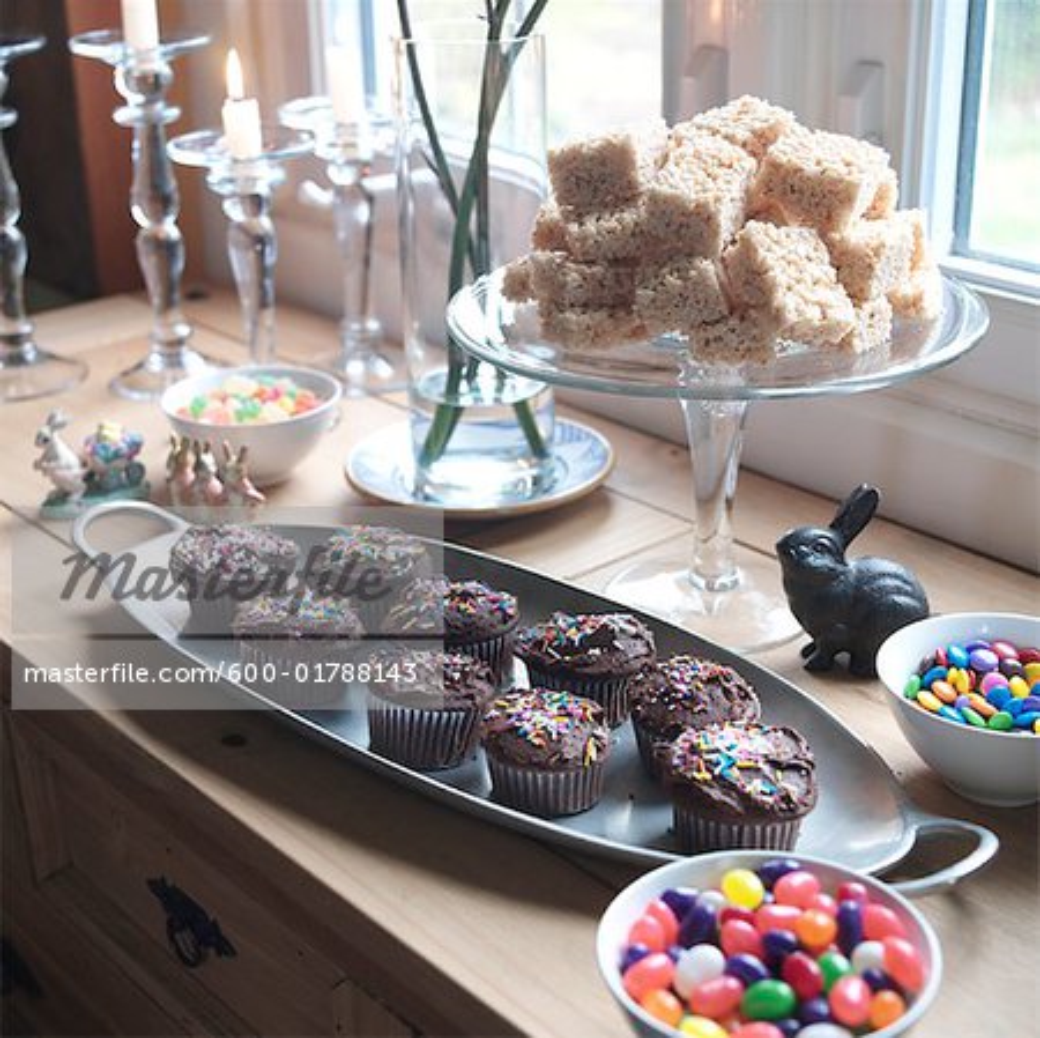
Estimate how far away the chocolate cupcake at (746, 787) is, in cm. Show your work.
Edge pixels: (655, 764), (815, 764)
True size ≈ 8.6 cm
Apparent size = 815 - 655 = 160 px
Focal length ≈ 1740 px
Depth = focal length * true size / apparent size = 1740 * 8.6 / 160 = 93.5 cm
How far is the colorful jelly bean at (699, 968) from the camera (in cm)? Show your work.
Edge pixels: (673, 987), (721, 952)
True size ≈ 2.7 cm
Apparent size = sqrt((721 - 673)^2 + (987 - 952)^2) = 59 px
Depth = focal length * true size / apparent size = 1740 * 2.7 / 59 = 79.6 cm
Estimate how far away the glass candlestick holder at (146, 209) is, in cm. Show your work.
Edge pixels: (120, 32), (123, 397)
True size ≈ 36.2 cm
Apparent size = sqrt((123 - 120)^2 + (397 - 32)^2) = 365 px
Depth = focal length * true size / apparent size = 1740 * 36.2 / 365 = 172.6 cm
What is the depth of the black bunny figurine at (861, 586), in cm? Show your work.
Edge pixels: (803, 526), (874, 677)
True size ≈ 10.9 cm
Apparent size = sqrt((874 - 803)^2 + (677 - 526)^2) = 167 px
Depth = focal length * true size / apparent size = 1740 * 10.9 / 167 = 113.6 cm
